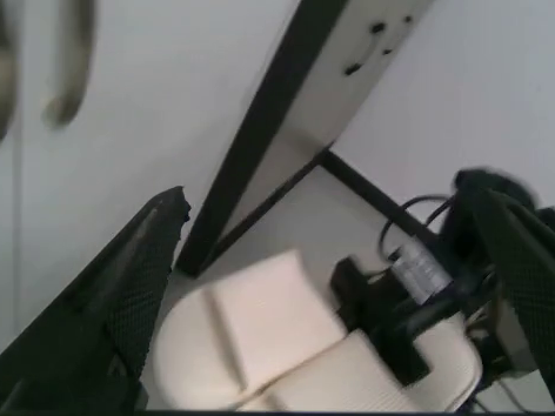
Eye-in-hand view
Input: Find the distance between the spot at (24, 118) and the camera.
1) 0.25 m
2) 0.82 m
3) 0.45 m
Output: 1) 0.25 m
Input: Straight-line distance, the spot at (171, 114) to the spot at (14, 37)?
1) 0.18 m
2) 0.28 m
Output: 1) 0.18 m
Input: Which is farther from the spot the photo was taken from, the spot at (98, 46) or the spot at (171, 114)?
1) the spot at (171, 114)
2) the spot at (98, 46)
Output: 1) the spot at (171, 114)
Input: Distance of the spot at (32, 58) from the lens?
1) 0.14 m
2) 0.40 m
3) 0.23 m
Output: 3) 0.23 m
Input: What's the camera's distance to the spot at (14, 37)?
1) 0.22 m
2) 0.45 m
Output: 1) 0.22 m
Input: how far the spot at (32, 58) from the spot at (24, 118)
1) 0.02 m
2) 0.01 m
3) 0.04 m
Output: 3) 0.04 m
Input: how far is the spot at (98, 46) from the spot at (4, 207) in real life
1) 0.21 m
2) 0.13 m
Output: 2) 0.13 m
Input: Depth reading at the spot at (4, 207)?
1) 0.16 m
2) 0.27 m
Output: 2) 0.27 m
